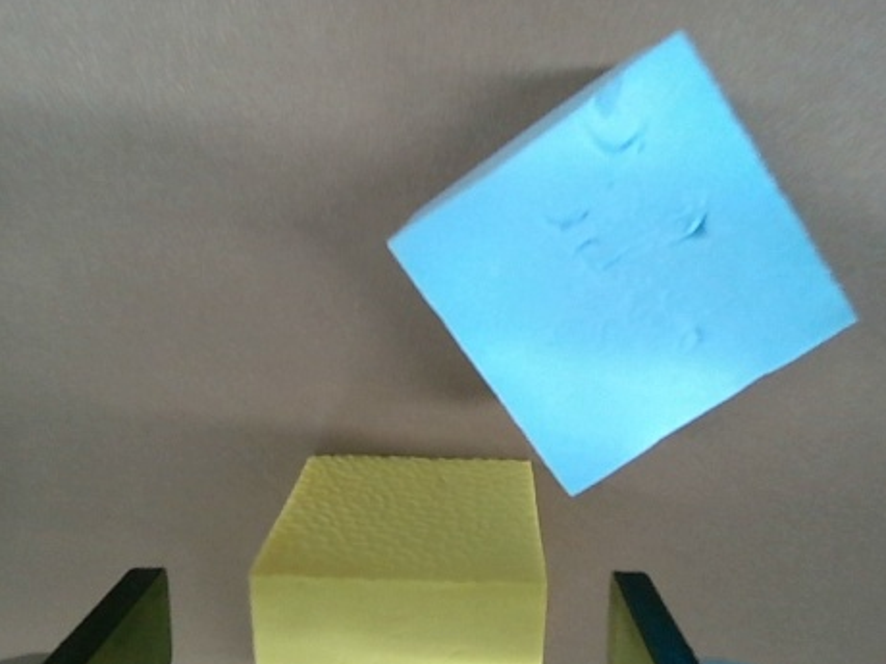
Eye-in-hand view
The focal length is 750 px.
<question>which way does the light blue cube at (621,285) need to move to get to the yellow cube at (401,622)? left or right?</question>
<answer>left</answer>
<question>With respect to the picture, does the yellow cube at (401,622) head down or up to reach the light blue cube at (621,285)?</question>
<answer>up</answer>
